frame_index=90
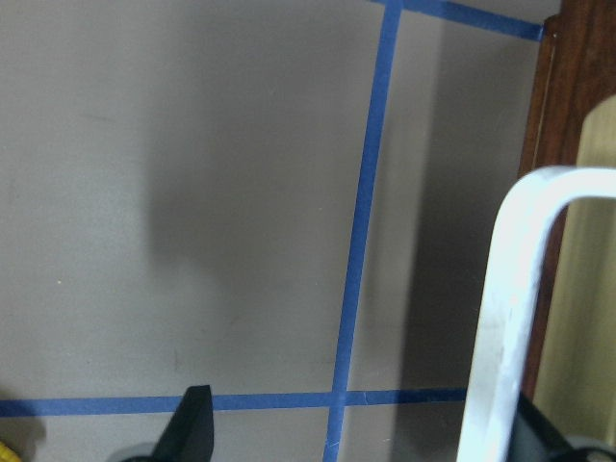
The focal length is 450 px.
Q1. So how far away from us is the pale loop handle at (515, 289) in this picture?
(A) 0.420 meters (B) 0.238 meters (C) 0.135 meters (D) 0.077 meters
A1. C

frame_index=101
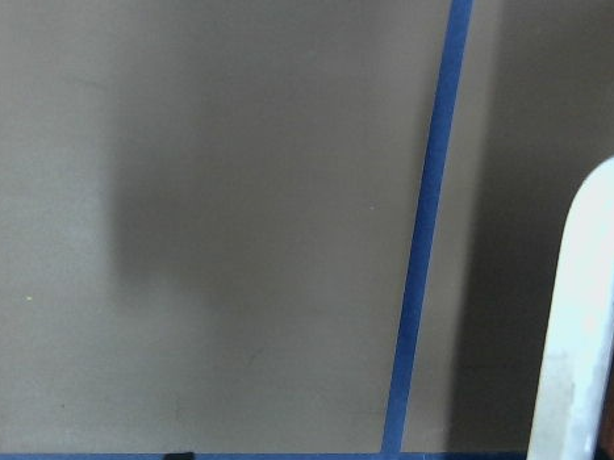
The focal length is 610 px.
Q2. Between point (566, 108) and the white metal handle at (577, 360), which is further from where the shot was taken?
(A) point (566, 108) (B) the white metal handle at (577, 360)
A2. A

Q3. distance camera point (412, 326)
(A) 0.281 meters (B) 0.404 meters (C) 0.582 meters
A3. A

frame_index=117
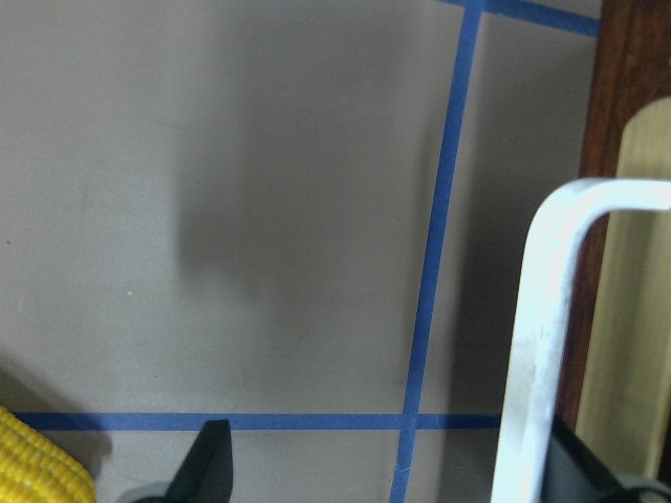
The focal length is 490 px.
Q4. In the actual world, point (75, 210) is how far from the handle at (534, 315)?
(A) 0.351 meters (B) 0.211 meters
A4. B

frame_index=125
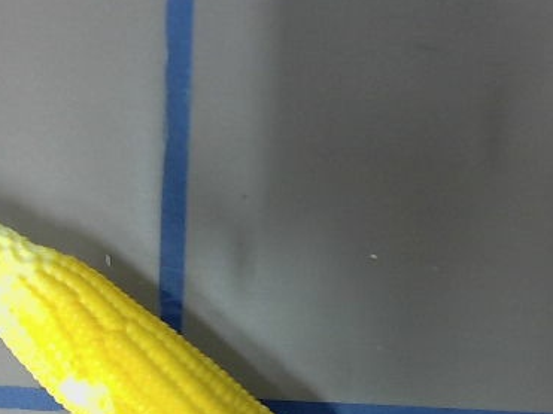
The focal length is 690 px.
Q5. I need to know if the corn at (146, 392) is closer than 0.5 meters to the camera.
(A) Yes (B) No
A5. A

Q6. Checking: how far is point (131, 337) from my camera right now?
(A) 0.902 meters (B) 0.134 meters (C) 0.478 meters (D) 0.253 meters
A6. D

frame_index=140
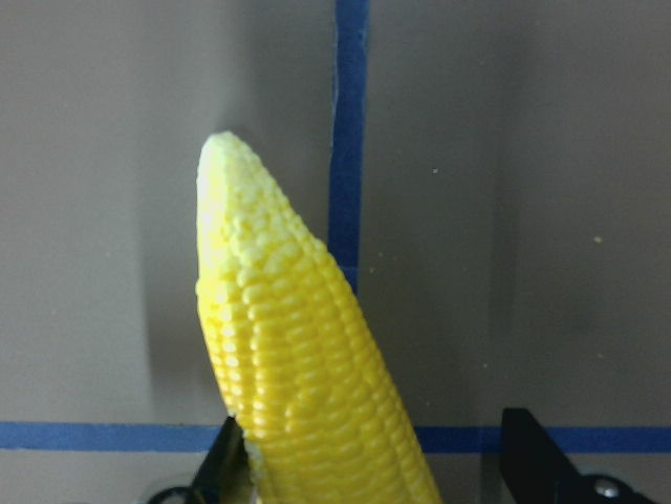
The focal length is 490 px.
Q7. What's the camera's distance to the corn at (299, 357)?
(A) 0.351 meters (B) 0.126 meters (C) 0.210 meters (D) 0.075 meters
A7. B

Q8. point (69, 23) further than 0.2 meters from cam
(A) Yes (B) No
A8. B

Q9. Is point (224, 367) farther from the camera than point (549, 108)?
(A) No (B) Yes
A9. A

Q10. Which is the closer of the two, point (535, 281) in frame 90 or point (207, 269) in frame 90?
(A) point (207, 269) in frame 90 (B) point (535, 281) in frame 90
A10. B

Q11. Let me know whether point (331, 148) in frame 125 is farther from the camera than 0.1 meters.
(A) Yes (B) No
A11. A

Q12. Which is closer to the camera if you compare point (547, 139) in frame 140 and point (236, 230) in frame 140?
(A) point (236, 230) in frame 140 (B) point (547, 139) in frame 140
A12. A

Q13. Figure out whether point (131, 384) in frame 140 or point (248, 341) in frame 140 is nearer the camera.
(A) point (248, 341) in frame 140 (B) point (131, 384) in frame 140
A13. A

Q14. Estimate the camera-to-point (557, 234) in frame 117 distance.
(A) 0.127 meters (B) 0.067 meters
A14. A

